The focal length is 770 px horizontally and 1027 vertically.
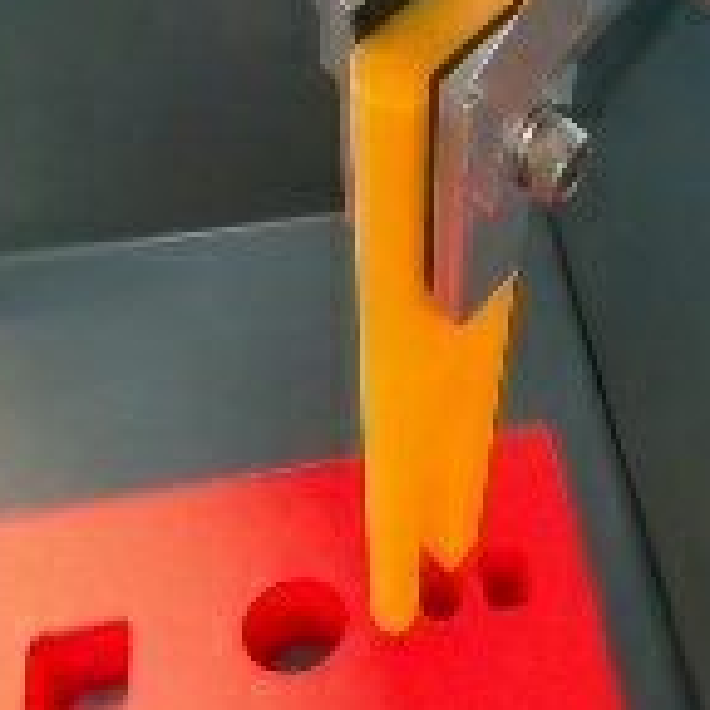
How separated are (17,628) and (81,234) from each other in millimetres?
187

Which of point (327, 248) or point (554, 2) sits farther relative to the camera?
point (327, 248)

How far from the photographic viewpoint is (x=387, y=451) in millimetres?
181

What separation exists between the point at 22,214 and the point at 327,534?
0.22 metres

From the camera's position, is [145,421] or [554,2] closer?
[554,2]

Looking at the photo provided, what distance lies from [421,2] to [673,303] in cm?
26.9

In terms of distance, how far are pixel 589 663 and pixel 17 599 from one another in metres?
0.21

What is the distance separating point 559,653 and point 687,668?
8.2 cm

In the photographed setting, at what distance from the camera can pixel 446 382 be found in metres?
0.17

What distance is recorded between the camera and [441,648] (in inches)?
10.69

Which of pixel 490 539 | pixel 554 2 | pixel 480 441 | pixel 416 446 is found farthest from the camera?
pixel 490 539

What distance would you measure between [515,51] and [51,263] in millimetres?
353

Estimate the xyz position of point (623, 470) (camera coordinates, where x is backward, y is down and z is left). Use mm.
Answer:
(-360, 42, -129)

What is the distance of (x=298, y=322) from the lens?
0.40 m

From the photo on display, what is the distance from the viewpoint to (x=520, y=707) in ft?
0.86

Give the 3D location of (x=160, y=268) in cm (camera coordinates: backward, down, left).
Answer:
(-41.3, -3.4, 10.2)

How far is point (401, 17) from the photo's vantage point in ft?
0.42

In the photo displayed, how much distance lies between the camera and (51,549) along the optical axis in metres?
0.29

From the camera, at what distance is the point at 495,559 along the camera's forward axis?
29.2 centimetres

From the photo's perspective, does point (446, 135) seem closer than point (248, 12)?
Yes

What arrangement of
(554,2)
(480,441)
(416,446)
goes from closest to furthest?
(554,2) < (416,446) < (480,441)

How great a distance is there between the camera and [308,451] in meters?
0.36

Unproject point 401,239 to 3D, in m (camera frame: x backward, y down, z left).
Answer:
(-0.139, -0.016, -0.009)
